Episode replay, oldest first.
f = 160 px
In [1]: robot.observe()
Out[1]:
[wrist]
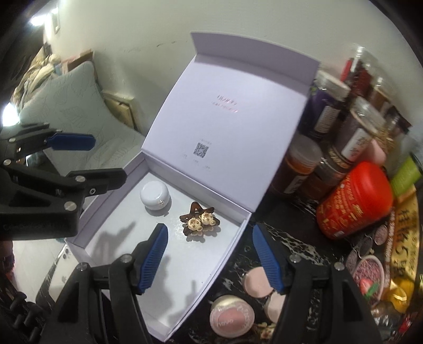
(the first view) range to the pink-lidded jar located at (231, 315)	15cm.
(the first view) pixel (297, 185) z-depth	26cm.
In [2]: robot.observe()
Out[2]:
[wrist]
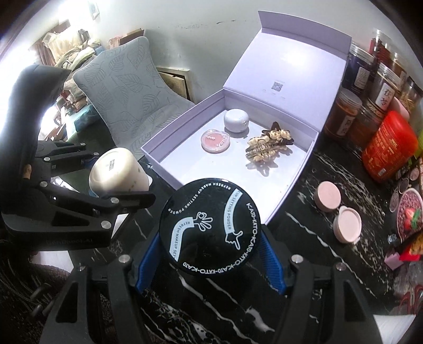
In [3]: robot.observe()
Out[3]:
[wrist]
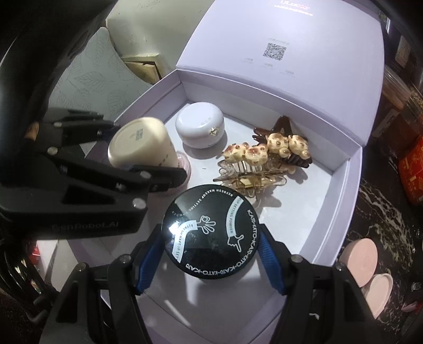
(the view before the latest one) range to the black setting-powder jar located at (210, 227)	10cm.
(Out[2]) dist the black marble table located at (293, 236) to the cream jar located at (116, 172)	24cm.
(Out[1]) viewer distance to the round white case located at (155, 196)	25cm.
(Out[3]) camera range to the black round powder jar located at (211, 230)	11cm.
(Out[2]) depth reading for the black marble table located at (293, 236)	21cm.
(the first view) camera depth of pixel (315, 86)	18cm.
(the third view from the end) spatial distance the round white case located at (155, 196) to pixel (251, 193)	15cm.
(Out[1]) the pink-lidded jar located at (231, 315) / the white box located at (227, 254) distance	8cm.
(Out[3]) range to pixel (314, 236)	11cm.
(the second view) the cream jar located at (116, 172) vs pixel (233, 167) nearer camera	The cream jar located at (116, 172).
